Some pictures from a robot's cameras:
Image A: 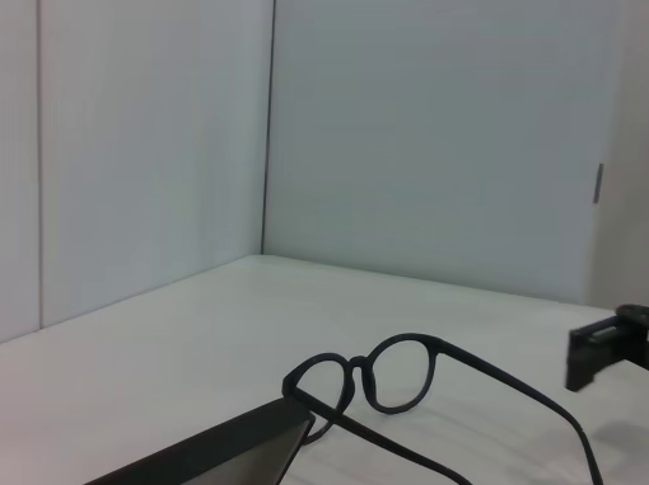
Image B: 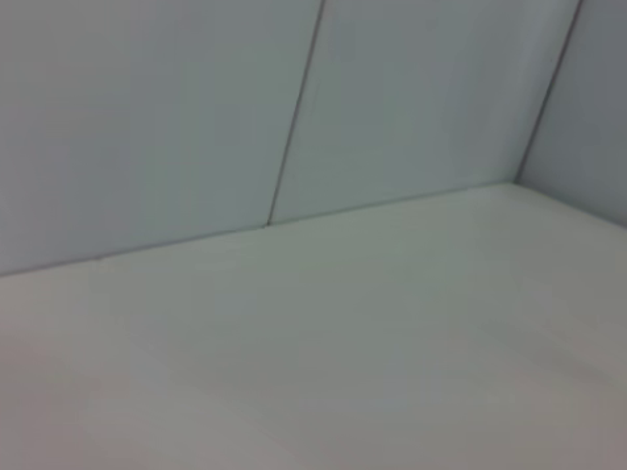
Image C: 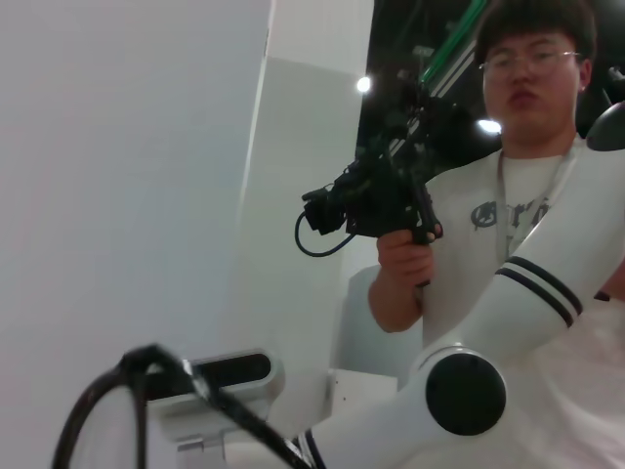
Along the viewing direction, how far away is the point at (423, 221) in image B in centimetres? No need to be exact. 65 centimeters
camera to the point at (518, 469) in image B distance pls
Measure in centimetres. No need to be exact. 36 centimeters
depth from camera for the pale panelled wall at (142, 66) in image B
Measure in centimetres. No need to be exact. 40 centimeters
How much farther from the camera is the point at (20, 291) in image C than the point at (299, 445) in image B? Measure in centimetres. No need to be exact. 41 centimeters
